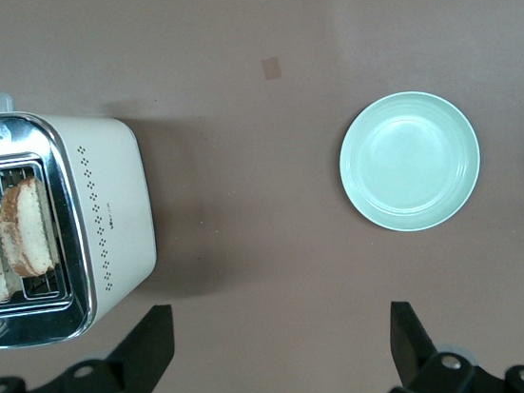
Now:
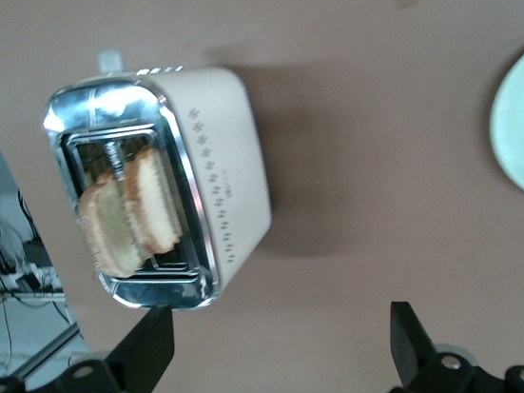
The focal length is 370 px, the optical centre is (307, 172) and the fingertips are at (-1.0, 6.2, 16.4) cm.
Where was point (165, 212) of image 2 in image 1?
[42, 237]
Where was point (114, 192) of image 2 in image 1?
out of view
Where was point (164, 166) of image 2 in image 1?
[46, 194]
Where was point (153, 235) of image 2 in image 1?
[27, 256]
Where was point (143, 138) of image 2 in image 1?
[28, 168]
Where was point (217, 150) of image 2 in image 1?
[102, 185]
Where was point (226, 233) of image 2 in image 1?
[106, 261]
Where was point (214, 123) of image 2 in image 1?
[101, 161]
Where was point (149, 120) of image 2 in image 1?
[35, 152]
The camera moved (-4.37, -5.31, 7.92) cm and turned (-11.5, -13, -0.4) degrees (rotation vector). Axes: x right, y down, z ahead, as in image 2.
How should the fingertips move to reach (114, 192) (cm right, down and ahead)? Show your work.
Same point in image 1: out of view, so can't triangulate
Estimated depth ≈ 35.4 cm
Right of the camera ≈ -18.6 cm
Down from the camera ≈ 2.0 cm
From the fingertips = (right, down, depth) - fingertips = (-18.6, 2.0, 35.4) - (-1.0, 6.2, 16.4) = (-17.6, -4.2, 19.0) cm
If I closed now, would that point be between the fingertips? no
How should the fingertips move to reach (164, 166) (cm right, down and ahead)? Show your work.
Same point in image 1: (46, 194)
Lens distortion: small
With the camera's turn undone = (46, 194) rotated by (11.5, 13, 0.4) degrees = (155, 120)
Parallax in y = 120 - 166 = -46 px
Pixels from centre = 120 - 172 = -52 px
Depth = (focal length × move down - pixels from centre × move ahead) / parallax = (370 × (-5.31) - (-52) × 7.92) / (-46) = (-1964.7 - (-411.84)) / (-46) = -1552.86 / (-46) = 33.8 cm
Right of the camera = (x - centre x) × depth / focal length = (164 - 307) × 33.8 / 370 = -13.1 cm
Down from the camera = (y - centre y) × depth / focal length = (166 - 172) × 33.8 / 370 = -0.5 cm
From the fingertips = (right, down, depth) - fingertips = (-13.1, -0.5, 33.8) - (-1.0, 6.2, 16.4) = (-12.1, -6.7, 17.4) cm
If I closed now, would that point be between the fingertips? no
